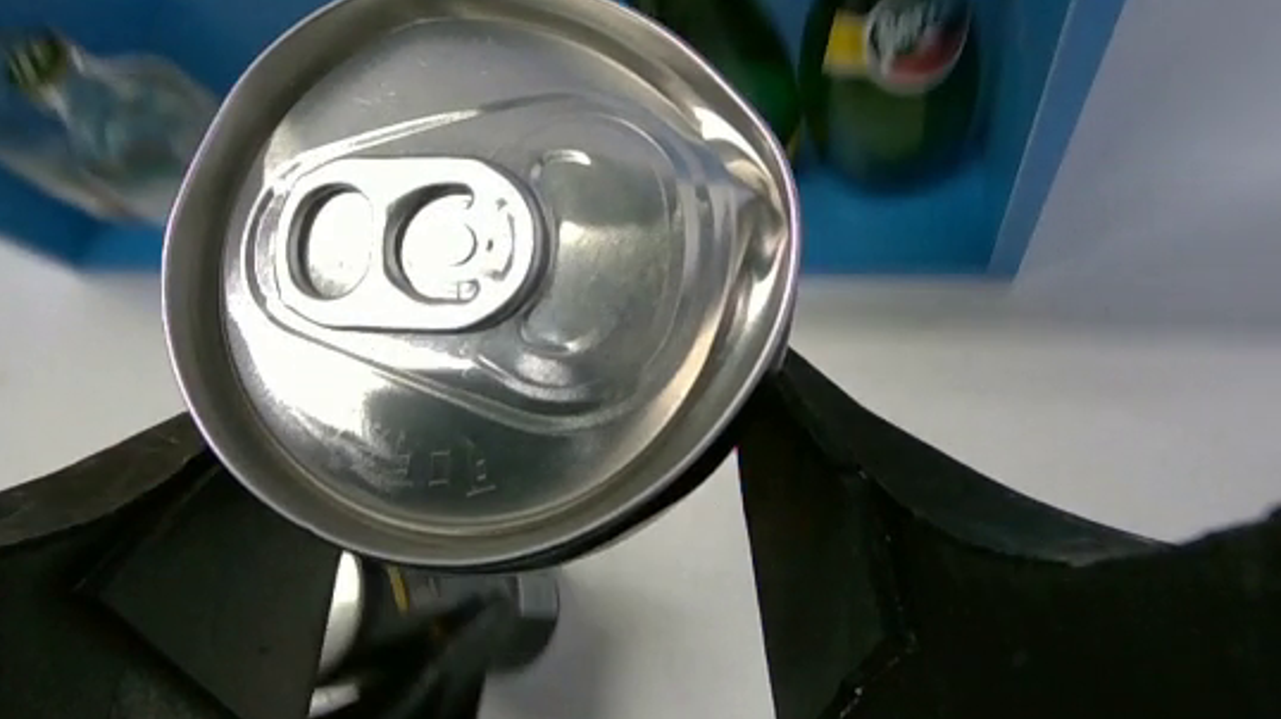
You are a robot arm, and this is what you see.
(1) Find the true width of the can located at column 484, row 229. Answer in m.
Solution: 0.063 m
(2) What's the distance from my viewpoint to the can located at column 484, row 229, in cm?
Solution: 9.4 cm
